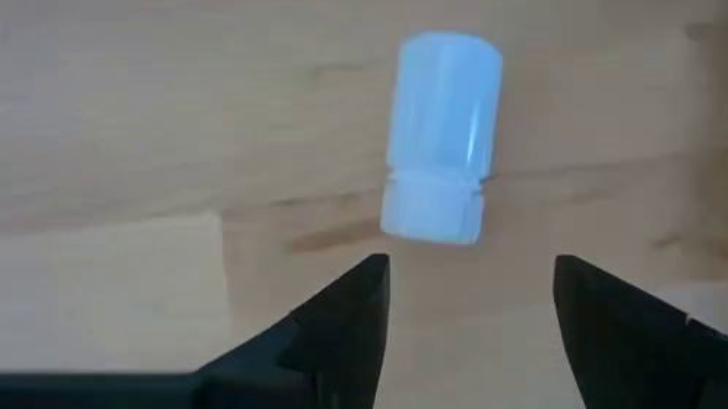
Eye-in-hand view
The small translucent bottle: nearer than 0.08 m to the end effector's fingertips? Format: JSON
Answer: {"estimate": true}
